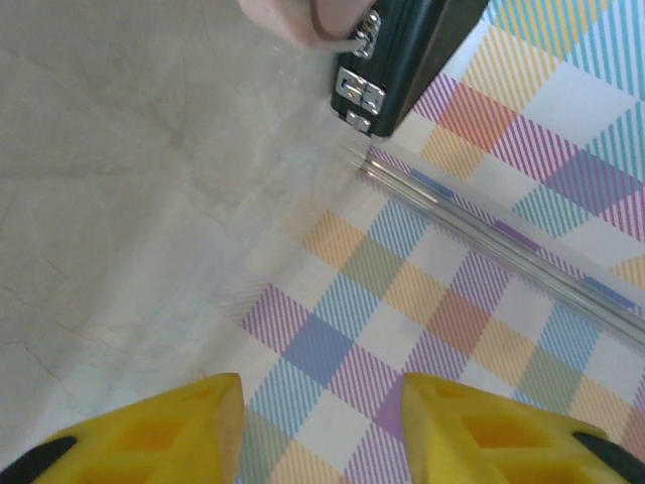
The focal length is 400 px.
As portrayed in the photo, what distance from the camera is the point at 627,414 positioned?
0.645 m

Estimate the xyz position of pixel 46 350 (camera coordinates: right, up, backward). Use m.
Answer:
(-0.141, -0.056, -0.204)

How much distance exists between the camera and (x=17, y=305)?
167mm

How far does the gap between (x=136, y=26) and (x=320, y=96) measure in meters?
0.214

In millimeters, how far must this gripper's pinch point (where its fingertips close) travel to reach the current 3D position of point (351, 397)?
575

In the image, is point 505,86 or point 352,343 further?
point 352,343

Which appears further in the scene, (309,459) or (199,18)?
(309,459)

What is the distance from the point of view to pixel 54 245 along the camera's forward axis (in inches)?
6.52

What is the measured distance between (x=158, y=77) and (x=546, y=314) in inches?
29.17

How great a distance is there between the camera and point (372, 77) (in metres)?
0.292

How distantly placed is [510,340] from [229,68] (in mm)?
660

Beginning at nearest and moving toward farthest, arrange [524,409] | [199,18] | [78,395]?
[524,409] → [199,18] → [78,395]

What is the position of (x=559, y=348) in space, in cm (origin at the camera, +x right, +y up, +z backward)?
(42.0, -18.2, -67.7)

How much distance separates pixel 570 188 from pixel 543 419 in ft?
1.925

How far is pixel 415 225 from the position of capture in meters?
0.741

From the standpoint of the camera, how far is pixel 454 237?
0.738m

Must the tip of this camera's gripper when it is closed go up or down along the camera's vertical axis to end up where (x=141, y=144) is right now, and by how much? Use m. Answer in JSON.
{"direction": "up", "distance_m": 0.079}

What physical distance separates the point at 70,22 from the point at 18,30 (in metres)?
0.015

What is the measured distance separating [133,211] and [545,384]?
0.704m

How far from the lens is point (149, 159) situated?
188 millimetres

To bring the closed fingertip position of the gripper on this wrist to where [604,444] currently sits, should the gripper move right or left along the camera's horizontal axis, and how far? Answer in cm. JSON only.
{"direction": "right", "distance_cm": 4.3}

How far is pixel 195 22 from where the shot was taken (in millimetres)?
162

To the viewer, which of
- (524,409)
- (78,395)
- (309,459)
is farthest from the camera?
(309,459)

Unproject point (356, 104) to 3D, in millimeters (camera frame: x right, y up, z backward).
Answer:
(33, 114, -325)

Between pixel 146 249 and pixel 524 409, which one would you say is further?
pixel 146 249

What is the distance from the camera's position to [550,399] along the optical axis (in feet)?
2.119

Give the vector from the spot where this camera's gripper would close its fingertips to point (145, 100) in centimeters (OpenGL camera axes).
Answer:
(-7.2, 9.4, -7.0)
